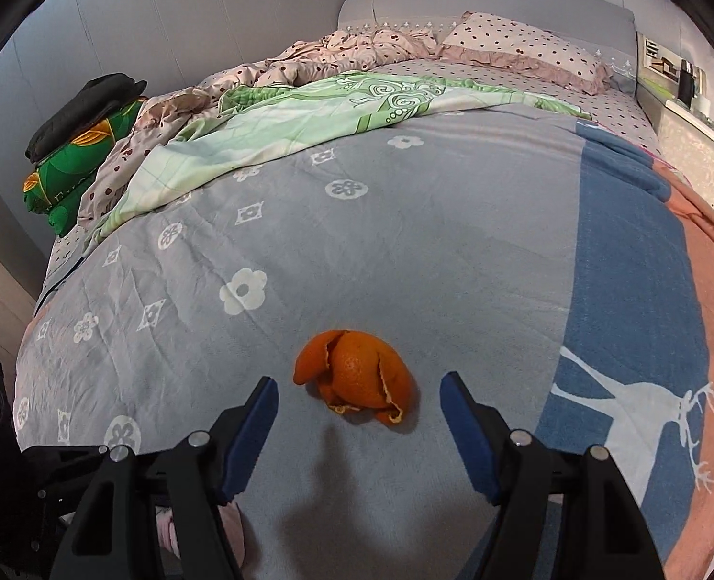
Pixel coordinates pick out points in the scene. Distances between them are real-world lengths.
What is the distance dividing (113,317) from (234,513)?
0.263 metres

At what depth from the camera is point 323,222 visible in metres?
0.262

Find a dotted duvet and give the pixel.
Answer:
[339,52]

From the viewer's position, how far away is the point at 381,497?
0.114 metres

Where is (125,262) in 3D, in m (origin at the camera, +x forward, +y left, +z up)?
(0.307, 0.314, 0.042)

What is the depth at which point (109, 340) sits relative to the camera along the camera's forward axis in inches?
8.89

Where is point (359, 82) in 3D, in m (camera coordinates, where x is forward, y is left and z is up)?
(0.533, -0.004, 0.461)

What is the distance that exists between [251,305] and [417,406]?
0.141 meters

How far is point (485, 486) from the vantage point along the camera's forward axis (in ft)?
0.209

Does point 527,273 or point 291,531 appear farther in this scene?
point 527,273

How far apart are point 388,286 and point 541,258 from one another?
0.116m

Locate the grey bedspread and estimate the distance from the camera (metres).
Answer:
(406, 248), 0.218 metres

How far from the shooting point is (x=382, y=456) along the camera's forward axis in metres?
0.128

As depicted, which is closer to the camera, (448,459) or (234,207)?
(448,459)

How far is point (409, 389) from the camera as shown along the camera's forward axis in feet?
0.445

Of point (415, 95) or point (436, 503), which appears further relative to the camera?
point (415, 95)

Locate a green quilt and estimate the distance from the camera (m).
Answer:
(310, 109), 0.486 m

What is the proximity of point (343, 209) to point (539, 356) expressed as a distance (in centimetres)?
20.6

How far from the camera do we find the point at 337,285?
20.8 centimetres

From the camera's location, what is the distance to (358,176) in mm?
306

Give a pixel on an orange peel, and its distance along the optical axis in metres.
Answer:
(355, 377), 0.134 metres
